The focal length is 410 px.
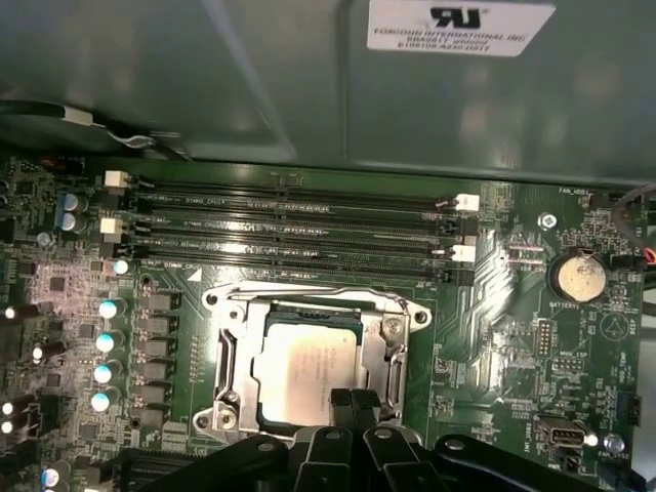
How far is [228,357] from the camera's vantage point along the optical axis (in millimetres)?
181

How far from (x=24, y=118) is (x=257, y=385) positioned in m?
0.14

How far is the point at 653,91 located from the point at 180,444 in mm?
212

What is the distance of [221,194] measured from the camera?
18.7 centimetres

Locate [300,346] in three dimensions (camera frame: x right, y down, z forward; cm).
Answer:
(-1.1, 4.1, 17.7)

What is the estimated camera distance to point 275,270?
0.606ft

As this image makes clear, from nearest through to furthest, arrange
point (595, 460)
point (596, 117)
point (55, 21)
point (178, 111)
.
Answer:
1. point (55, 21)
2. point (596, 117)
3. point (178, 111)
4. point (595, 460)

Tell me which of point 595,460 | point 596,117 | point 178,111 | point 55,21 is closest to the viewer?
point 55,21

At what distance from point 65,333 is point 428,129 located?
18.5cm

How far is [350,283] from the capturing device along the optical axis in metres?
0.18

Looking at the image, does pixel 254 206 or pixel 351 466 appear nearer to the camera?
pixel 351 466

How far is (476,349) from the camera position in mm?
181

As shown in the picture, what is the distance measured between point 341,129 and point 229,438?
140mm

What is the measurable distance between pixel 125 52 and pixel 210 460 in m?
0.10

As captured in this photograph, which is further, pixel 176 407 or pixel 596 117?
pixel 176 407

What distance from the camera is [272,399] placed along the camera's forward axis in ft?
0.58

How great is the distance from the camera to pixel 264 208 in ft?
0.61

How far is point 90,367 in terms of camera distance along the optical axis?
189mm

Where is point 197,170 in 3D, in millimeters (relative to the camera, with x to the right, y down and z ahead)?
(-60, -38, 188)

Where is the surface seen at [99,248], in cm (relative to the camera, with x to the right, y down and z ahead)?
(-9.6, -0.1, 17.2)

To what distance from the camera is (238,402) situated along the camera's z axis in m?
0.18

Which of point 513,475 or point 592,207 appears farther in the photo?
point 592,207

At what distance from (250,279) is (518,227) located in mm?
123
